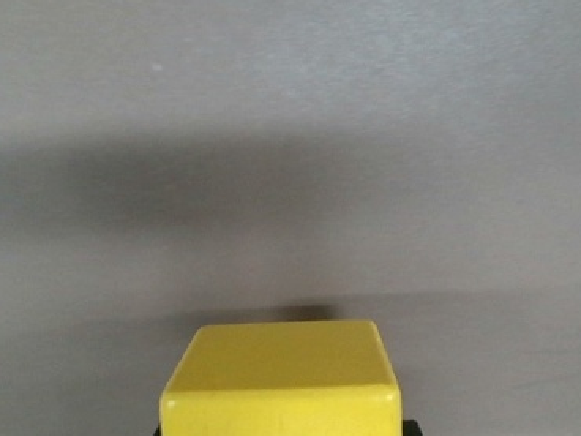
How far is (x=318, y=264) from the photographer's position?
0.190m

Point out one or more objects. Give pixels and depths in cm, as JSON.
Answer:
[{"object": "block", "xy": [281, 430], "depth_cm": 12.2}]

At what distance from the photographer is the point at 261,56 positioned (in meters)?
0.179

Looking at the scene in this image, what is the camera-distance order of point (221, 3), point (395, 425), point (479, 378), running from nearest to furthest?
point (395, 425)
point (221, 3)
point (479, 378)

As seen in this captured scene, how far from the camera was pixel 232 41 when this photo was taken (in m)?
0.179

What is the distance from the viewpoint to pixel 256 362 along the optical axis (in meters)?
0.139

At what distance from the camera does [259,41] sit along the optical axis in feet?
0.586

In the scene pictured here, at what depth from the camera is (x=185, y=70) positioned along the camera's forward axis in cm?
18.0

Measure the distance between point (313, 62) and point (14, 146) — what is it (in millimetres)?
91

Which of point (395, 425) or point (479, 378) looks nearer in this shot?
point (395, 425)

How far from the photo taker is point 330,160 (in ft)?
0.605

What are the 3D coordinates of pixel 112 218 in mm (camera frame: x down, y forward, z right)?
(0, 189, -53)

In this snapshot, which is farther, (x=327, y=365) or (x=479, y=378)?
(x=479, y=378)

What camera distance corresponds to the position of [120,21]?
17.8cm

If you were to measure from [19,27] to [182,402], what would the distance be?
120 mm

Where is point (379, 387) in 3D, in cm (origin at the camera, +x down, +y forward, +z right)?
(3.4, 12.2, 1.8)

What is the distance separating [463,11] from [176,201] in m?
0.102
